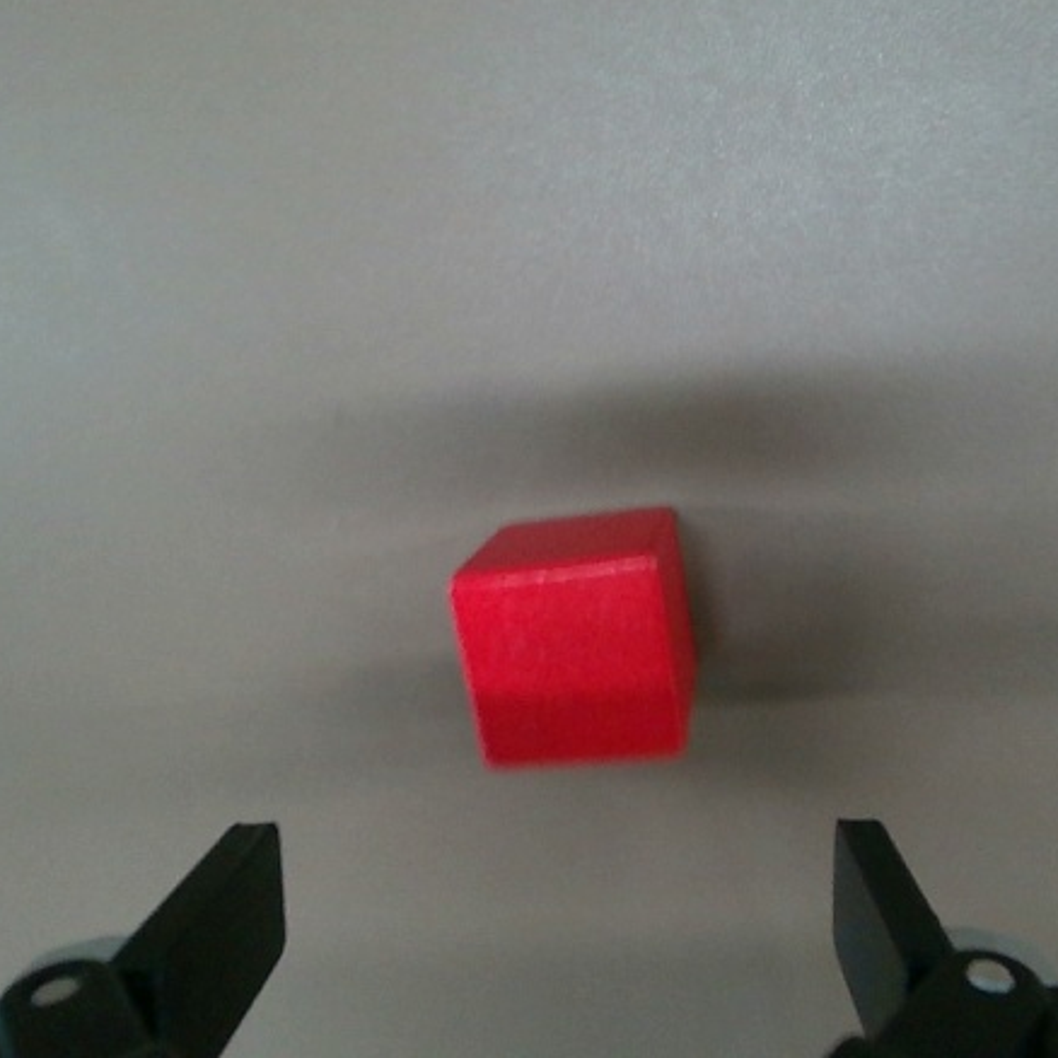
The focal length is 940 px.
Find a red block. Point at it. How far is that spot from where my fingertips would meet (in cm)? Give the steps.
Where the fingertips would meet: pixel (559, 842), depth ~ 16.4 cm
Red block: pixel (571, 605), depth ~ 20.5 cm
Forward = object depth - fingertip depth = 20.5 - 16.4 = 4.1 cm
Right of the fingertips ~ 0.0 cm
Down from the fingertips ~ -3.7 cm
Total distance = sqrt(forward**2 + right**2 + down**2) = sqrt(4.1**2 + 0.0**2 + (-3.7)**2) = 5.5 cm
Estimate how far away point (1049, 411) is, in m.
0.23
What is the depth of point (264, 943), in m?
0.14
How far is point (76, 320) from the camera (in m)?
0.26
